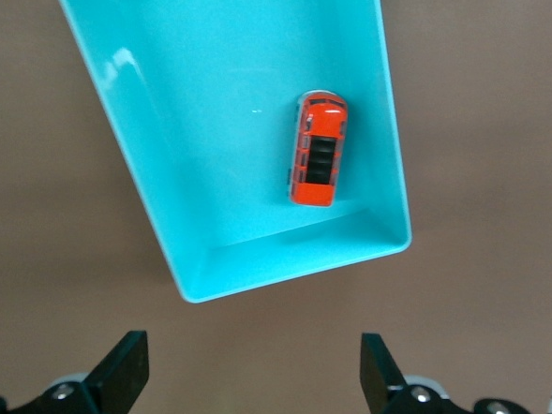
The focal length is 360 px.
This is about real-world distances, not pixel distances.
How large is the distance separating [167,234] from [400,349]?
390 mm

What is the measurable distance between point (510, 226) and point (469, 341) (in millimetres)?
189

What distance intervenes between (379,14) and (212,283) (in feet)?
0.987

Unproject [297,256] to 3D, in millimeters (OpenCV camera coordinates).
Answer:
(24, 54, 397)

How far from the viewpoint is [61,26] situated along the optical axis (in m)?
0.372

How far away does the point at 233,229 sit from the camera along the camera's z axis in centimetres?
45.7

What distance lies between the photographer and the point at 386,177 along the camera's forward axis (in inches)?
14.73

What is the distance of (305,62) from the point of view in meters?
0.397

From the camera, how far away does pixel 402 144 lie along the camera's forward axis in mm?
434

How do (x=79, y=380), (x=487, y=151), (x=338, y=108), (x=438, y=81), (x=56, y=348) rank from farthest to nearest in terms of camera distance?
(x=56, y=348) > (x=487, y=151) > (x=438, y=81) > (x=338, y=108) > (x=79, y=380)

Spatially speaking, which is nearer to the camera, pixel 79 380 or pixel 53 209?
pixel 79 380

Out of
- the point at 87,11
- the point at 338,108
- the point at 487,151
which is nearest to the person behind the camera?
the point at 87,11

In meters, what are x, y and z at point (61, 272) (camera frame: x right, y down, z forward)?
(-0.274, 0.083, 0.463)

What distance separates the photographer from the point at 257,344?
20.40 inches

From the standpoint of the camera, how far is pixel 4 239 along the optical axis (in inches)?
17.44

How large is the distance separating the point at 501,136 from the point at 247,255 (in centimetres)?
34.2

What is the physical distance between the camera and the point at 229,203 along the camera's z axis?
0.446 metres

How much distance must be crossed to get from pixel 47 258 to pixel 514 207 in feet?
1.985

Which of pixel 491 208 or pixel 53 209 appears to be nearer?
pixel 53 209

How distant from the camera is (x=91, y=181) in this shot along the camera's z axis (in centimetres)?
42.6

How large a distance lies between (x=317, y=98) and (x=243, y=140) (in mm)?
99

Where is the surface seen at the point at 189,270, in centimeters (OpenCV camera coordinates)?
(-9.5, 7.0, 40.1)

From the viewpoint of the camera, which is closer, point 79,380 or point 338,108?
point 79,380
